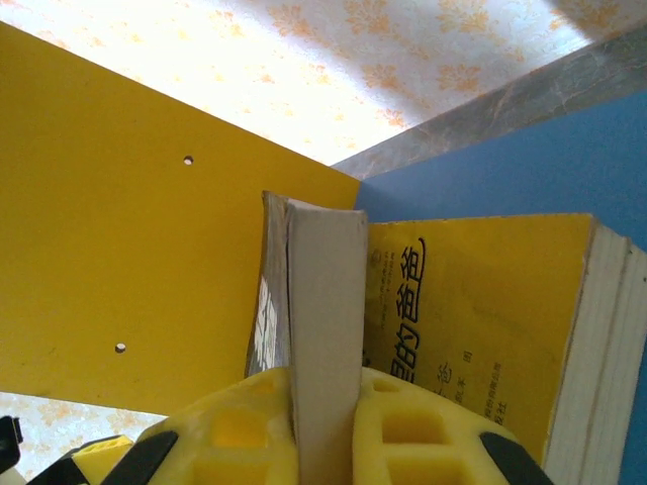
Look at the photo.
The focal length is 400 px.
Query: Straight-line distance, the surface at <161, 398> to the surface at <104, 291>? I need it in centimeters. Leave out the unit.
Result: 7.7
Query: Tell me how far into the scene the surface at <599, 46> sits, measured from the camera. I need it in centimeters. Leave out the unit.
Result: 32.9
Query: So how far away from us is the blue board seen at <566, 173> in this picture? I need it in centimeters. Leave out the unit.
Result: 15.2
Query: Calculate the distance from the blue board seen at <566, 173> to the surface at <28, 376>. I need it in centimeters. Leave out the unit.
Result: 29.3
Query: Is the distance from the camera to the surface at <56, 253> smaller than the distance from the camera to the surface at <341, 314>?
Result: no
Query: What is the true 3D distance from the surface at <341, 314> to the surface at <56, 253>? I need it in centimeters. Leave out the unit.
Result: 23.2
